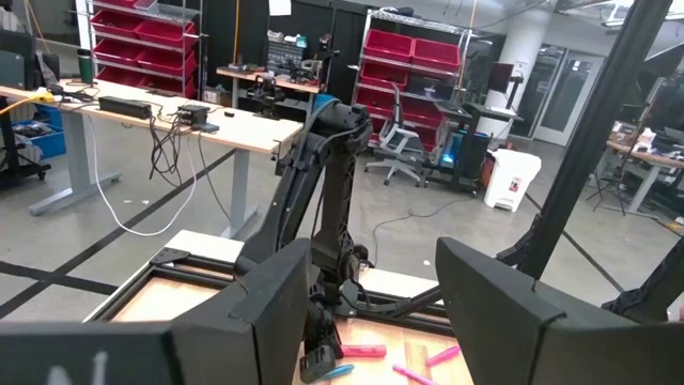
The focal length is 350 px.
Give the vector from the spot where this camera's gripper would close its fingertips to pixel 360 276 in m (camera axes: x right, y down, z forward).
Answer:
(0.028, 0.177, 0.733)

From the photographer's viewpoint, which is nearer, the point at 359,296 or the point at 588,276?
the point at 359,296

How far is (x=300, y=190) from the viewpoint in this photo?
1.574 feet

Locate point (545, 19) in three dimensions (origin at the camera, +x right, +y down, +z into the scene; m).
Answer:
(2.473, -2.167, 4.220)

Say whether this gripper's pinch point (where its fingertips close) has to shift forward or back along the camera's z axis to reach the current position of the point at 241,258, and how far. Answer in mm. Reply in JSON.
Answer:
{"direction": "forward", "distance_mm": 369}

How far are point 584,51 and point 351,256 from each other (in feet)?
17.659

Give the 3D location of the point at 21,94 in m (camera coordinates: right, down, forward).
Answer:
(-1.750, -0.547, 1.857)

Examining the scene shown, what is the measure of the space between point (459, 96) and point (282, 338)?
4.368 m

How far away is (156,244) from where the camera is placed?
7.131ft

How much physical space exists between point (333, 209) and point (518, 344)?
21.54 inches

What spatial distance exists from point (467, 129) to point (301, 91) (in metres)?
2.003

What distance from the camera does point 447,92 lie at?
4.214 metres

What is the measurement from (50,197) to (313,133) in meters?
2.666

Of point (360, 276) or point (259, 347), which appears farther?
point (360, 276)

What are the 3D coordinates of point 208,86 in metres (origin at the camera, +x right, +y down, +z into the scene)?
(-1.798, -1.449, 4.557)

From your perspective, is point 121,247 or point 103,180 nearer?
point 121,247

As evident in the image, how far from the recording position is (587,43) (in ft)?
14.808

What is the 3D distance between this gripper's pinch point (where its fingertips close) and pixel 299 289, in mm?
31

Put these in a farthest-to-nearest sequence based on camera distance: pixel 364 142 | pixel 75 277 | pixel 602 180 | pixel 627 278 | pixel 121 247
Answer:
pixel 602 180 → pixel 627 278 → pixel 121 247 → pixel 75 277 → pixel 364 142

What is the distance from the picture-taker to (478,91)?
4.152 meters

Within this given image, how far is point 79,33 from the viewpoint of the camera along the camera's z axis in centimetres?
413.9

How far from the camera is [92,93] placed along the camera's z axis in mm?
2053

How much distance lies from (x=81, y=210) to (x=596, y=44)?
19.520ft

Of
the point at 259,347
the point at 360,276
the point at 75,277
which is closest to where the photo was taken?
the point at 259,347

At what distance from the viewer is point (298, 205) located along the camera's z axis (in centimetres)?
48.3

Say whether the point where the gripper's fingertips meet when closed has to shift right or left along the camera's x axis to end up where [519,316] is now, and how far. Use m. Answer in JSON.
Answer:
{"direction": "right", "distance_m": 0.023}

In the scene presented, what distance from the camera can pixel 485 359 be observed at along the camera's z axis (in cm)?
7.8
